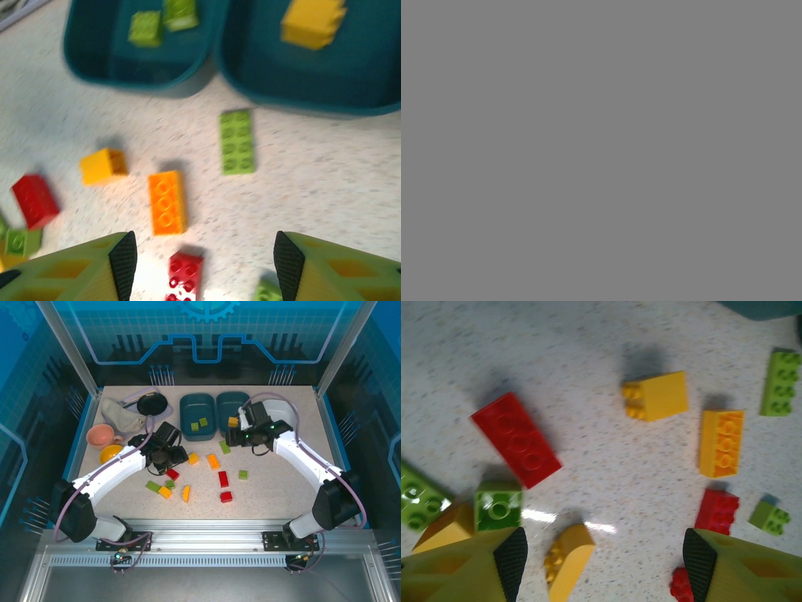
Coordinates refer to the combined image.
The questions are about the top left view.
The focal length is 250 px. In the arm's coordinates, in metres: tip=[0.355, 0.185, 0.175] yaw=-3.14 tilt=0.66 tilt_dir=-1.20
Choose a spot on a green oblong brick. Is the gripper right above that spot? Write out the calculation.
Green oblong brick: at (237, 141)
Spot straight below the gripper: (247, 210)
Gap right in the picture ≈ -0.006 m
Gap up in the picture ≈ 0.069 m
Picture right, in the arm's axes = (cos(yaw), sin(yaw)) = (cos(-3.14), sin(-3.14)) = (-1.000, -0.002)
Picture up, in the arm's axes = (-sin(yaw), cos(yaw)) = (0.002, -1.000)
Move = gap right * picture right + gap up * picture up = -0.006 * (-1.000, -0.002) + 0.069 * (0.002, -1.000) = (0.006, -0.069) m
Target = tip + move = (0.355, 0.185) + (0.006, -0.069) = (0.361, 0.116) m
Length of the move = sqrt(0.006^2 + (-0.069)^2) = 0.069 m
Lined up (within 0.02 m)? 0.069 >= 0.02, so no
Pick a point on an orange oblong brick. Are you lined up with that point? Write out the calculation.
Orange oblong brick: at (167, 202)
Spot straight below the gripper: (247, 210)
Gap right in the picture ≈ -0.078 m
Gap up in the picture ≈ 0.008 m
Picture right, in the arm's axes = (cos(yaw), sin(yaw)) = (cos(-3.14), sin(-3.14)) = (-1.000, -0.002)
Picture up, in the arm's axes = (-sin(yaw), cos(yaw)) = (0.002, -1.000)
Move = gap right * picture right + gap up * picture up = -0.078 * (-1.000, -0.002) + 0.008 * (0.002, -1.000) = (0.078, -0.008) m
Target = tip + move = (0.355, 0.185) + (0.078, -0.008) = (0.433, 0.177) m
Length of the move = sqrt(0.078^2 + (-0.008)^2) = 0.078 m
Lined up (within 0.02 m)? 0.078 >= 0.02, so no
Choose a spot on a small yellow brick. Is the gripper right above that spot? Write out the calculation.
Small yellow brick: at (102, 165)
Spot straight below the gripper: (247, 210)
Gap right in the picture ≈ -0.149 m
Gap up in the picture ≈ 0.047 m
Picture right, in the arm's axes = (cos(yaw), sin(yaw)) = (cos(-3.14), sin(-3.14)) = (-1.000, -0.002)
Picture up, in the arm's axes = (-sin(yaw), cos(yaw)) = (0.002, -1.000)
Move = gap right * picture right + gap up * picture up = -0.149 * (-1.000, -0.002) + 0.047 * (0.002, -1.000) = (0.149, -0.047) m
Target = tip + move = (0.355, 0.185) + (0.149, -0.047) = (0.504, 0.138) m
Length of the move = sqrt(0.149^2 + (-0.047)^2) = 0.156 m
Lined up (within 0.02 m)? 0.156 >= 0.02, so no
